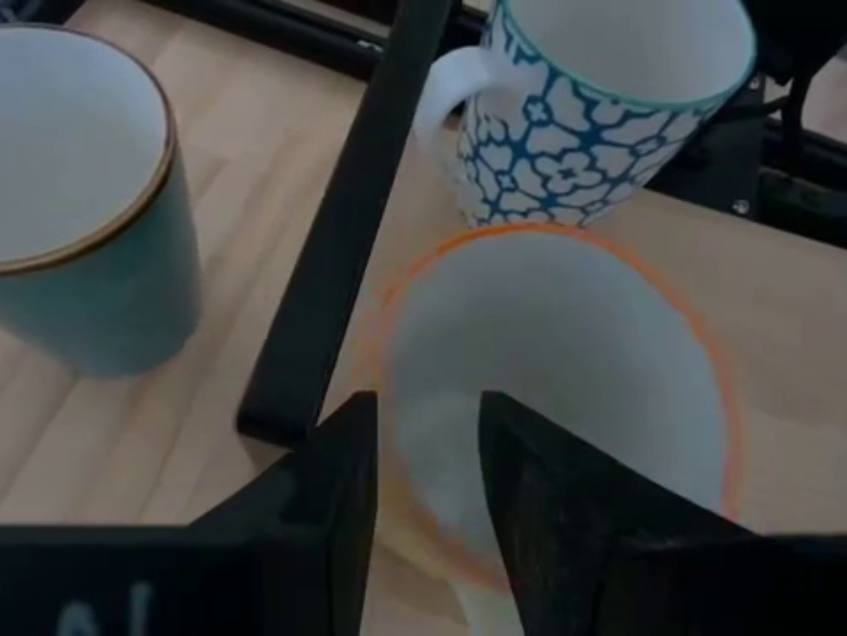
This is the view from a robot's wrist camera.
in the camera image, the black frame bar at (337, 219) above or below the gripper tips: above
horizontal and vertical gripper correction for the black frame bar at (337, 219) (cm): 1.9 left / 3.8 up
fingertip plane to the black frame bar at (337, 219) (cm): 0.6
